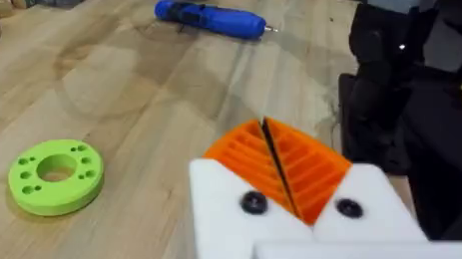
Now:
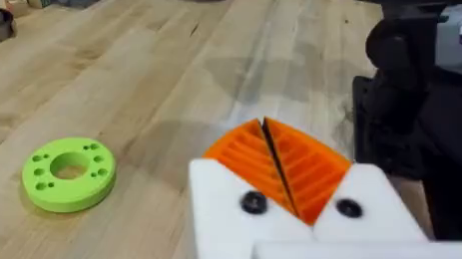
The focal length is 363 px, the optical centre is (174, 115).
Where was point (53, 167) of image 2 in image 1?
[40, 170]
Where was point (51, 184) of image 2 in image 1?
[38, 187]
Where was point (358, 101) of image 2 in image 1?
[345, 98]
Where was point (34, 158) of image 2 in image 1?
[20, 161]
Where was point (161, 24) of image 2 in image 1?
[148, 24]
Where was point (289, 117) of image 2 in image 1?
[277, 115]
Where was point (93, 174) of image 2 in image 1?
[81, 176]
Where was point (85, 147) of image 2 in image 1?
[72, 149]
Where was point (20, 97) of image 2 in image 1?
[5, 99]
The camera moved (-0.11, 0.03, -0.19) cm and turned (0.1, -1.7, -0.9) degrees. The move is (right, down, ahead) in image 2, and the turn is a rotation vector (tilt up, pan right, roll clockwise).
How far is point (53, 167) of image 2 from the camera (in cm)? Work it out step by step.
Match in image 1: (40, 170)
Lens distortion: small
Without the rotation = (40, 170) rotated by (-0.1, 1.7, 0.9) degrees = (51, 168)
Parallax in x = 51 − 53 = -2 px, too small to triangulate
Depth by eye ≈ 36.4 cm
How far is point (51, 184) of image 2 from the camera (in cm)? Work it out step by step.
Match in image 1: (38, 187)
Lens distortion: small
Without the rotation = (38, 187) rotated by (-0.1, 1.7, 0.9) degrees = (49, 185)
Parallax in x = 49 − 51 = -2 px, too small to triangulate
Depth by eye ≈ 33.9 cm
